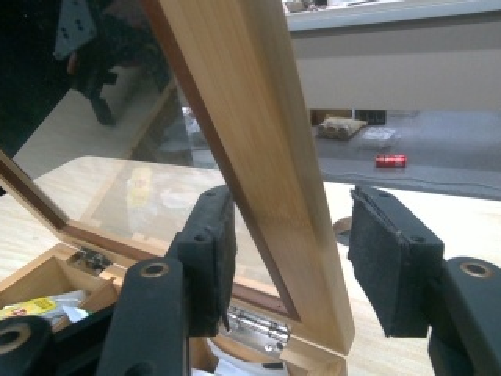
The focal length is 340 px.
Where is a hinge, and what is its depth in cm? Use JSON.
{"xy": [262, 332], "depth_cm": 16.6}
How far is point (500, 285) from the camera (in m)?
0.061
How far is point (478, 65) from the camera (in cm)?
120.5
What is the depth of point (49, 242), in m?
0.398
